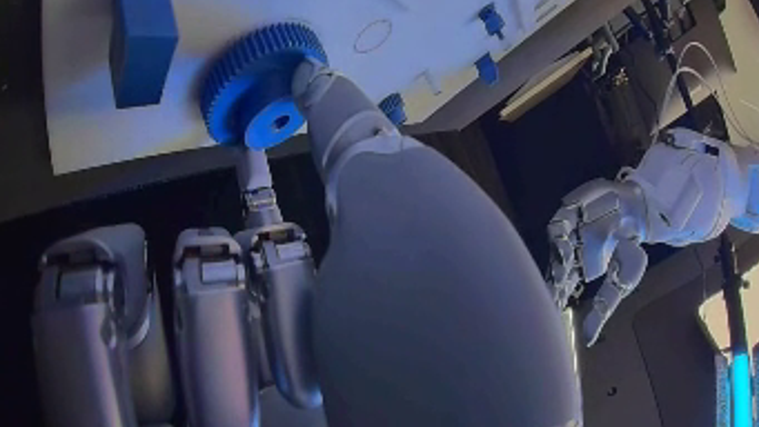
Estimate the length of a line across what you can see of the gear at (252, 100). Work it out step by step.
Real size ≈ 5.1 cm
Endpoints: (236, 143), (284, 23)
Size in pixels = sqrt((284 - 236)^2 + (143 - 23)^2) = 129 px
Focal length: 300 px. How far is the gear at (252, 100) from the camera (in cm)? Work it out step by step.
Distance from the camera = focal length * real size / size in pixels = 300 * 5.1 / 129 = 11.9 cm
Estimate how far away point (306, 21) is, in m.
0.117
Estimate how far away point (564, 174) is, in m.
2.006
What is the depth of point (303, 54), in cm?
11.7
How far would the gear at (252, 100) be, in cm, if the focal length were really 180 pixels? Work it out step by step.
Distance from the camera = focal length * real size / size in pixels = 180 * 5.1 / 129 = 7.1 cm
